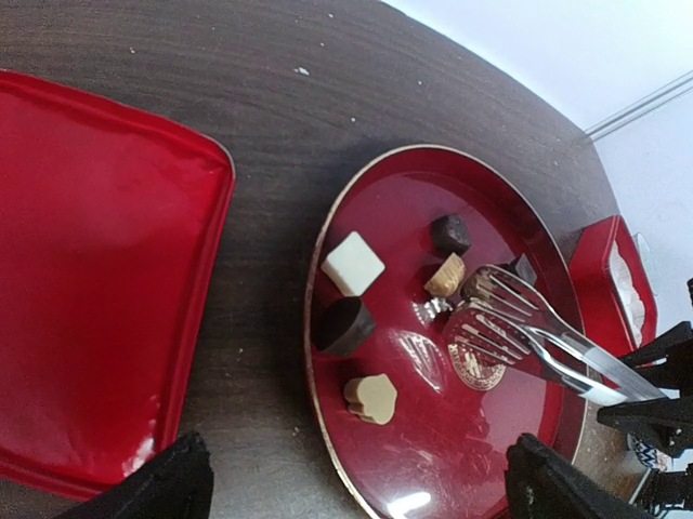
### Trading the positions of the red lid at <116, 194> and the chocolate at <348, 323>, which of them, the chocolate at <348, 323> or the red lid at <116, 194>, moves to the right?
the red lid

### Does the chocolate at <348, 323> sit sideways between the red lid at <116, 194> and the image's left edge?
no

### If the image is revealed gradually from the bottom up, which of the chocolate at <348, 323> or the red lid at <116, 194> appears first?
the chocolate

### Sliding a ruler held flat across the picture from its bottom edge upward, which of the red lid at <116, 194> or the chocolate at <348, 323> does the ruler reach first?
the chocolate

